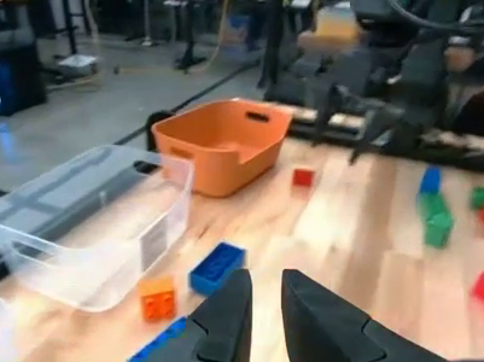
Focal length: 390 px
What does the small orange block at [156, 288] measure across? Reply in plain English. It measures about 1.1 inches.
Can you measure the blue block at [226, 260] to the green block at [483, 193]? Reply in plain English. It comes to 16.1 inches.
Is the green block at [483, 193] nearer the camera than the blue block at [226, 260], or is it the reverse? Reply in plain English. The blue block is nearer the lens.
